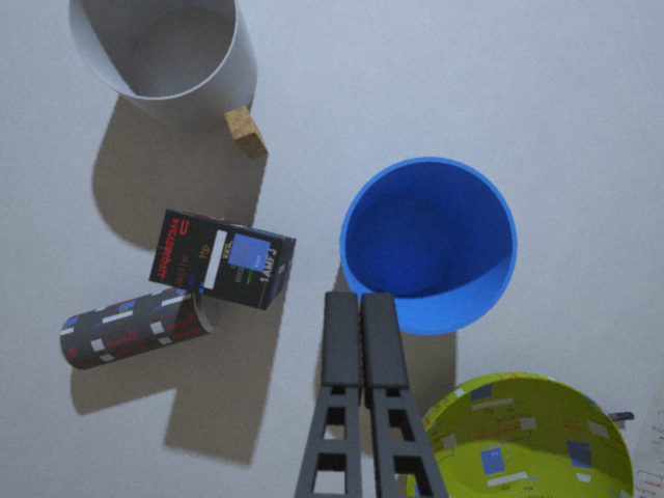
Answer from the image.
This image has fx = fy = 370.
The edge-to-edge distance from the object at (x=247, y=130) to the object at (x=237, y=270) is 6.7 cm.
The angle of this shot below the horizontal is 88°.
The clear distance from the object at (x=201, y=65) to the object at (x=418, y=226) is 14.3 cm.
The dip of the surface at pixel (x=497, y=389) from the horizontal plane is 31°.
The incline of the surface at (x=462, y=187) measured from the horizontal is 85°.
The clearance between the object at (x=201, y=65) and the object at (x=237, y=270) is 8.8 cm.
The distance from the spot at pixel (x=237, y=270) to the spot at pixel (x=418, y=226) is 20.1 cm.
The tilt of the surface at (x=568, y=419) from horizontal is 39°.
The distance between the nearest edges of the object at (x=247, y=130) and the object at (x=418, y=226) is 9.9 cm.
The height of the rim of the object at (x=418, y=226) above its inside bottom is 9.9 cm.
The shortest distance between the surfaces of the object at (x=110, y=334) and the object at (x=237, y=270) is 1.0 cm.
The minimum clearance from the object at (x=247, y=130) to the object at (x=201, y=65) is 1.9 cm.
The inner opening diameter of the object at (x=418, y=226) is 12.8 cm.
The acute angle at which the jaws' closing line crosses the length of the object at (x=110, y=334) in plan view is 18°.
